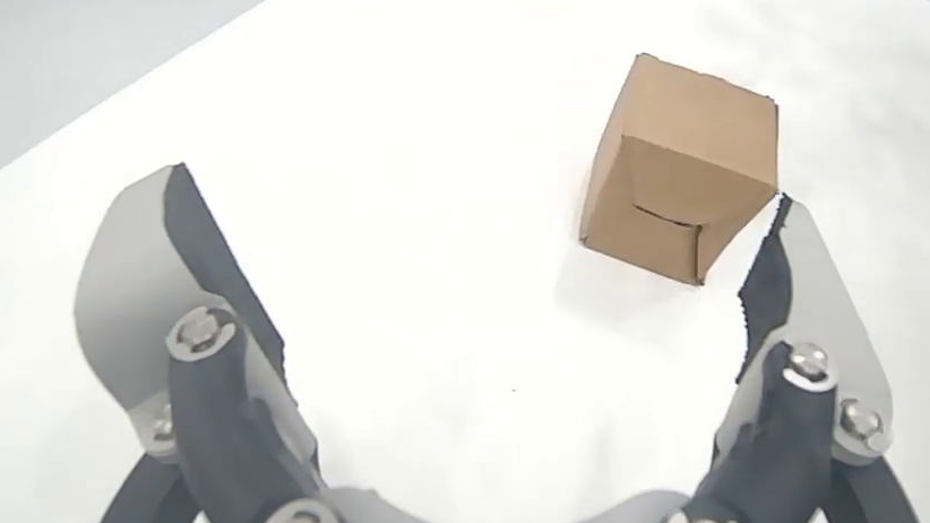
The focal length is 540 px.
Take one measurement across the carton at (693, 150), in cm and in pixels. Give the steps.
Physical size ≈ 11.2 cm
Opposite edges: (649, 269), (720, 79)
Size in pixels = √((720 - 649)² + (269 - 79)²) = 203 px
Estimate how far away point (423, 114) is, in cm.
35.8
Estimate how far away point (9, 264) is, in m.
0.241
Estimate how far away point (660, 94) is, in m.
0.280
